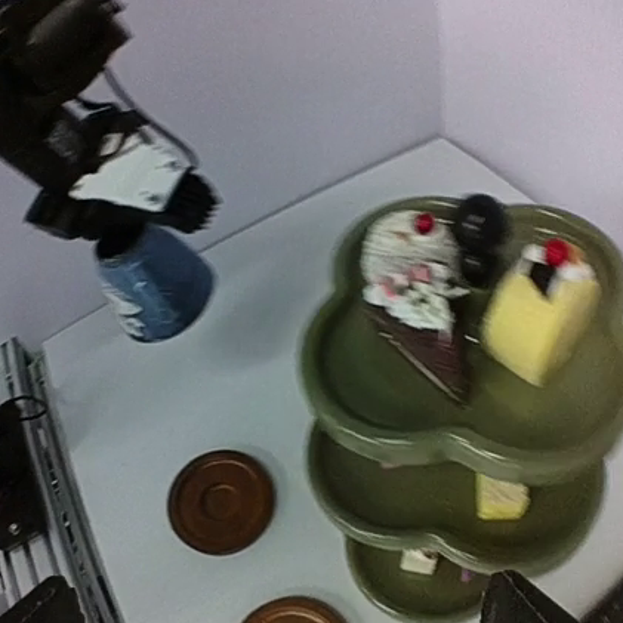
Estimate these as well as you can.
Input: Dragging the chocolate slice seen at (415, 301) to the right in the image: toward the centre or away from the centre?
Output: Away from the centre.
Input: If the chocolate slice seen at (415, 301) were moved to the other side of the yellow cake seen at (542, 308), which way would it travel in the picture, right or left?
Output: Right.
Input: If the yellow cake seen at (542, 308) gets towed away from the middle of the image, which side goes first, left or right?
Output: Right.
